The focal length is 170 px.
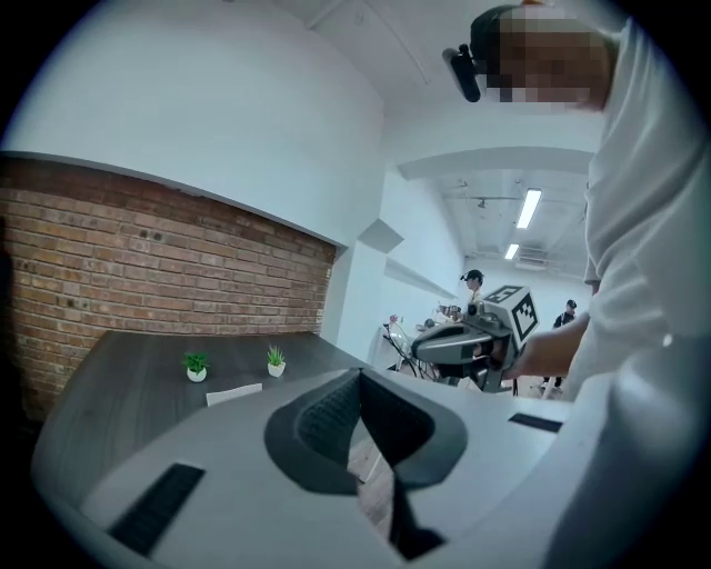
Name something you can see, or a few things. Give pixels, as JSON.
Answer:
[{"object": "red brick wall", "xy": [144, 267]}]

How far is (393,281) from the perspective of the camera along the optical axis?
1991 mm

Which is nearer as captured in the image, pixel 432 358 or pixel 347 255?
pixel 432 358

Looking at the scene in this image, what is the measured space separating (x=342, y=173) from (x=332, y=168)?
0.090m

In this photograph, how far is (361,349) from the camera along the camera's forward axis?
1.376m

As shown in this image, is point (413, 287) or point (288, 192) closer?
point (288, 192)

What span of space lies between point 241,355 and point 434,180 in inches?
123.88

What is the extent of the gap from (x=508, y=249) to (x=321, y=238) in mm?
4733

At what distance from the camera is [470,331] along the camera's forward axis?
21.0cm

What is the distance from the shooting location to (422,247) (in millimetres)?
2159

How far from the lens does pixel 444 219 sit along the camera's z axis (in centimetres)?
283.4

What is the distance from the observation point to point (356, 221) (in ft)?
3.759

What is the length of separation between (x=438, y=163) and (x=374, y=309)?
4.107ft

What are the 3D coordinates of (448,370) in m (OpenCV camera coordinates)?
(0.144, 0.130, 0.221)

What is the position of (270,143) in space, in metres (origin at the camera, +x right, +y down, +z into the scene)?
(-0.427, -0.726, 0.653)

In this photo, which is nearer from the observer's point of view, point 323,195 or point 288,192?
point 288,192

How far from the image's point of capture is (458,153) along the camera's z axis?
0.833m

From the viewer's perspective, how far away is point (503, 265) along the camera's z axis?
424.2cm
